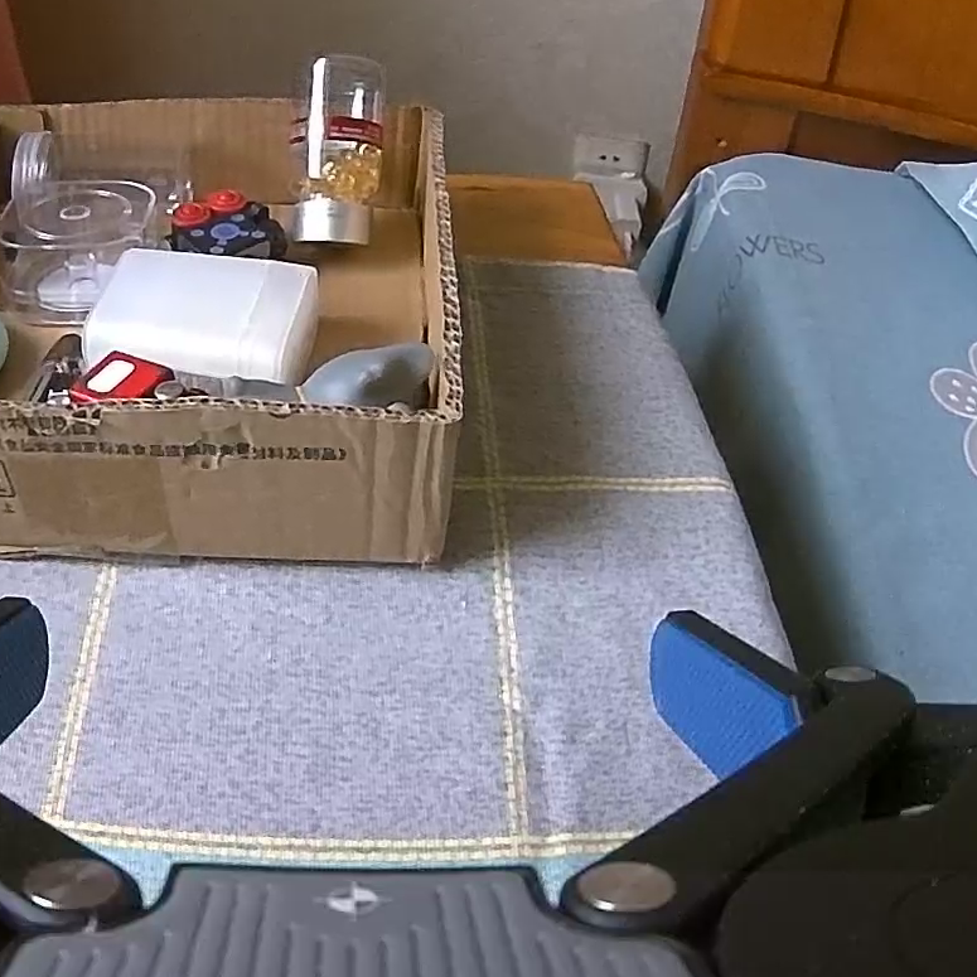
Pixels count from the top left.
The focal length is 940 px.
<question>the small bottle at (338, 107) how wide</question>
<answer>4.5 cm</answer>
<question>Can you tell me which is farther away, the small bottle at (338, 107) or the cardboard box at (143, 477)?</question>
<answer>The small bottle is the more distant one.</answer>
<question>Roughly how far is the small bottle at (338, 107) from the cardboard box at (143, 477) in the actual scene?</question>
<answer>Looks like 22.4 cm.</answer>
